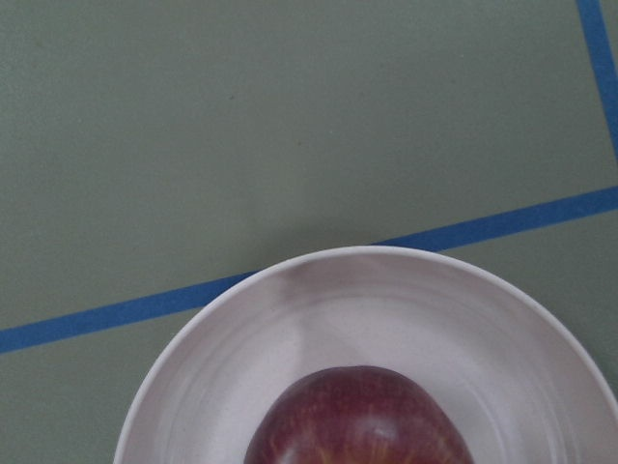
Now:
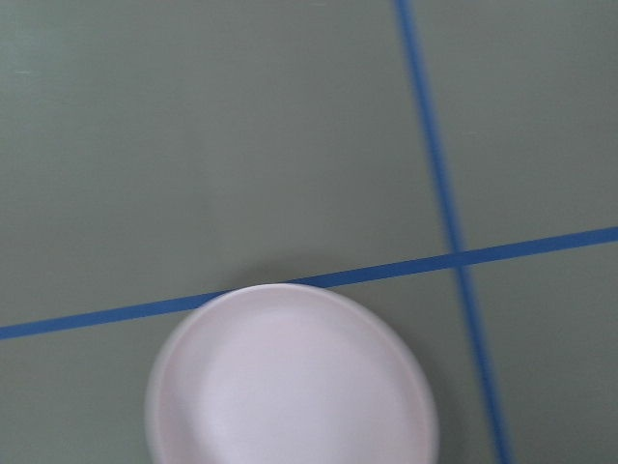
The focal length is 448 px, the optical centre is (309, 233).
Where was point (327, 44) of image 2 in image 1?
out of view
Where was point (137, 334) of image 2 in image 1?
[40, 373]
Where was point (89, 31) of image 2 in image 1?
out of view
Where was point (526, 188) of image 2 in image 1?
out of view
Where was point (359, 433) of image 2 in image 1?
out of view
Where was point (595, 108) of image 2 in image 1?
out of view
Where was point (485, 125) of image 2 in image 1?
out of view
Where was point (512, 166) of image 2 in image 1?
out of view
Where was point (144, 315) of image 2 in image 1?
[51, 337]
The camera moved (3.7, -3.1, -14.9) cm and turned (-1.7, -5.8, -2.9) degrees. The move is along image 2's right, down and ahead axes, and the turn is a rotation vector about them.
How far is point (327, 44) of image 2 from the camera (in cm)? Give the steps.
Match in image 1: out of view, so can't triangulate
Depth by eye: about 33.8 cm
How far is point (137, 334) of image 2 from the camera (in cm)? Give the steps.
Match in image 1: (40, 373)
Lens distortion: small
Without the rotation = (40, 373) rotated by (1.7, 5.8, 2.9) degrees = (94, 340)
Parallax in x = 94 - 137 = -43 px
Pixels from centre = 94 - 309 = -215 px
Depth = (focal length * move right - pixels from centre * move ahead) / parallax = (448 * 3.7 - (-215) * (-14.9)) / (-43) = (1657.6 - 3203.5) / (-43) = -1545.9 / (-43) = 36.0 cm
